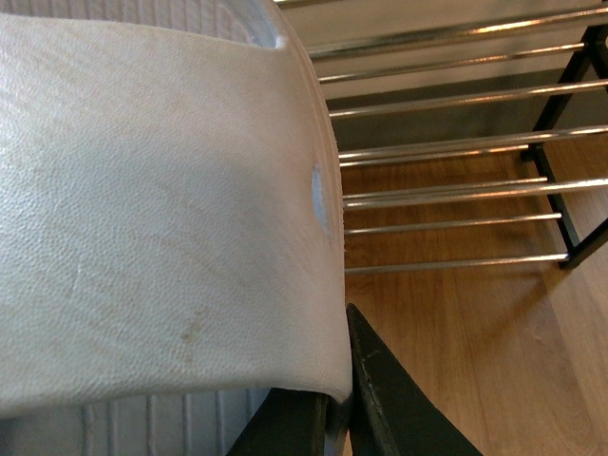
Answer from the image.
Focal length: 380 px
Question: distance from camera to point column 202, row 56? [cm]
Answer: 7.1 cm

Question: I want to know how far point column 105, row 104 is from point column 310, row 319. [cm]
Answer: 5.1 cm

Question: how far point column 427, row 408 from point column 202, row 56
[cm]
Answer: 7.5 cm

Question: Does point column 427, row 408 fall at a range of less than 16 cm from the camera? Write 1 for yes and 0 for no.
Answer: 1

Question: From the camera, how far is point column 105, row 104? [cm]
Answer: 6.3 cm

Question: What's the depth to point column 465, row 351? [cm]
Answer: 48.2 cm

Question: Out of point column 176, row 231 and point column 408, row 258, which is closer in?
Answer: point column 176, row 231

Question: What's the distance from my viewpoint to point column 310, row 319? [cm]
Answer: 6.9 cm

